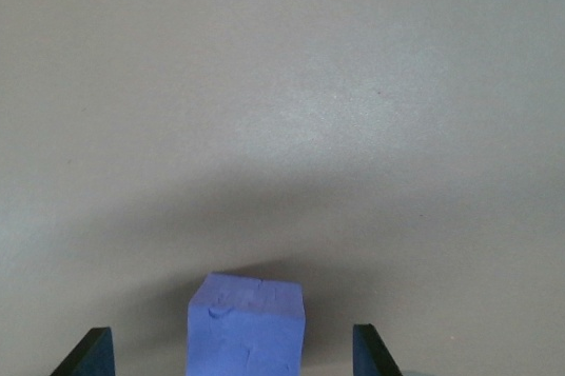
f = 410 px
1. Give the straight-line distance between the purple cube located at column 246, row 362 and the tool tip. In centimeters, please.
about 7.0 centimeters
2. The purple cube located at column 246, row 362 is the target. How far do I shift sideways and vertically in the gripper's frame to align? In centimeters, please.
right: 0.3 centimeters, then down: 4.6 centimeters
